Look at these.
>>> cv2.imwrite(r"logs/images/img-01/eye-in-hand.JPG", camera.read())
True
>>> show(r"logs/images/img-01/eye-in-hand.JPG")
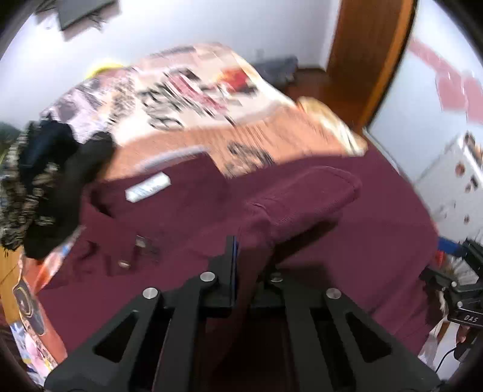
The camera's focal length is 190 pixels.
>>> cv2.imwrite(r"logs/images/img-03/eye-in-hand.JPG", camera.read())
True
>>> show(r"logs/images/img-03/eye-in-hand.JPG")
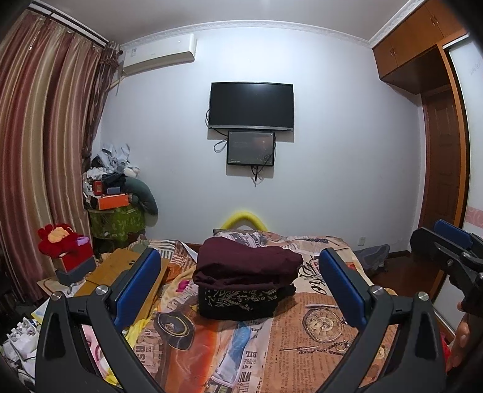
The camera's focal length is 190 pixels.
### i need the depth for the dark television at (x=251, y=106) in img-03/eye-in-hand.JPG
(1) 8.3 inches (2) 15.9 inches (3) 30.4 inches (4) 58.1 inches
(4) 58.1 inches

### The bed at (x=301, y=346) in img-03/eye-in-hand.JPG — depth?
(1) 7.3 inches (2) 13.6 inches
(2) 13.6 inches

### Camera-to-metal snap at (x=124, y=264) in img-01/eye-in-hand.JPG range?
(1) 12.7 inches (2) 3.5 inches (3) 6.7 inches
(3) 6.7 inches

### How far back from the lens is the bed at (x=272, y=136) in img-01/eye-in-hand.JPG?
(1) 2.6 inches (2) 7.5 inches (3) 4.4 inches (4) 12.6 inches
(4) 12.6 inches

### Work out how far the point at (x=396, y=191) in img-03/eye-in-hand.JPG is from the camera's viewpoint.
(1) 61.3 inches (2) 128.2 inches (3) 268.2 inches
(1) 61.3 inches

